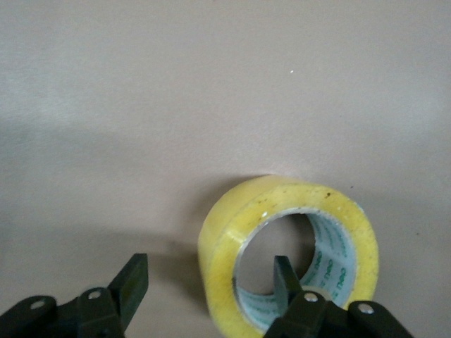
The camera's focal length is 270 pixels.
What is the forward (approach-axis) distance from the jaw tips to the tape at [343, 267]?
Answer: 13 mm
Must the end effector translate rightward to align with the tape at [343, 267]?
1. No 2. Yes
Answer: 2
